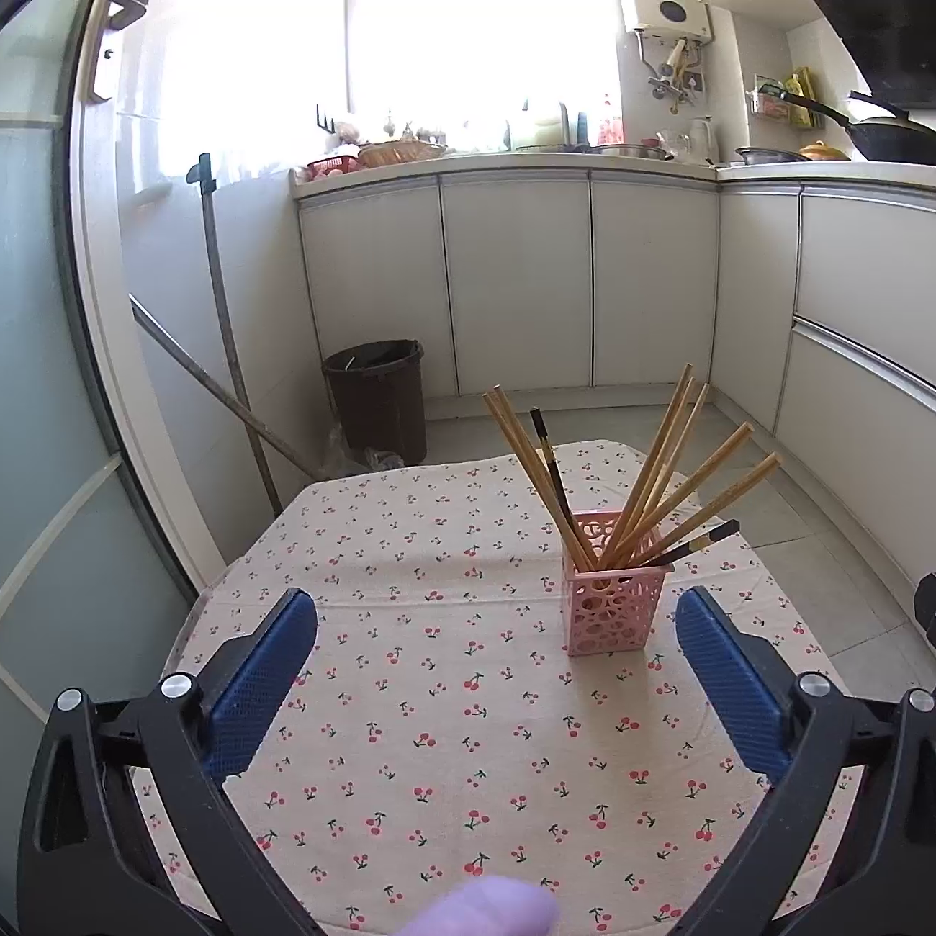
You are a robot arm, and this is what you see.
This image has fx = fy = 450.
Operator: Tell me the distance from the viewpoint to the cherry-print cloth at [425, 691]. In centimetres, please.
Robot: 32.4 centimetres
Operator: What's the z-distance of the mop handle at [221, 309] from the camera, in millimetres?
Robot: 556 millimetres
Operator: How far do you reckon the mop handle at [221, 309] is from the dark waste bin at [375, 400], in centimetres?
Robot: 47.3 centimetres
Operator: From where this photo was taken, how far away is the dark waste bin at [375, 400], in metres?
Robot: 0.999 metres
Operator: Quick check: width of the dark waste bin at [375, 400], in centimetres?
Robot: 22.0 centimetres
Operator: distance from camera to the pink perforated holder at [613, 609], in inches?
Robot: 12.3 inches
